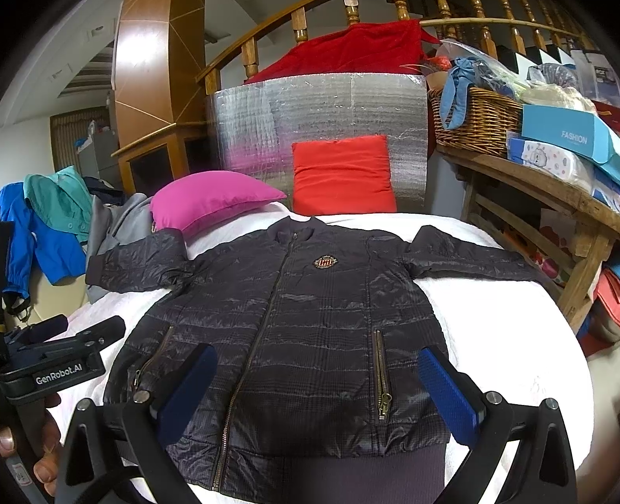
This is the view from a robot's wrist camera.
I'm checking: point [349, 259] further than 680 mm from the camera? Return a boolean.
false
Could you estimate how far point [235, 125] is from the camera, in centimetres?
The depth is 94.8 cm.
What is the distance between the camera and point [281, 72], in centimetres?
82.0 cm, roughly.
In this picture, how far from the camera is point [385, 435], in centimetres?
I'd estimate 18.6 cm.
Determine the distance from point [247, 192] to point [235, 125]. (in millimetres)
I'd say 521 mm.
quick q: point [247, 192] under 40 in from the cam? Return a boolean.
true
